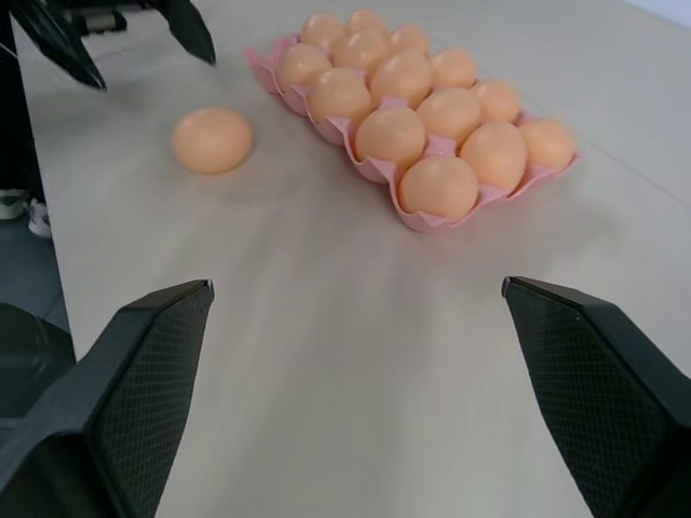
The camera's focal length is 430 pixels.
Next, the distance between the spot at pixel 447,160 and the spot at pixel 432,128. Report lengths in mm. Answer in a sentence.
The 3D distance between the spot at pixel 447,160 and the spot at pixel 432,128 comes to 45 millimetres.

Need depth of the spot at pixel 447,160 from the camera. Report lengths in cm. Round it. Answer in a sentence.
The spot at pixel 447,160 lies at roughly 23 centimetres from the camera.

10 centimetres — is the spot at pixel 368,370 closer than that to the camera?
No

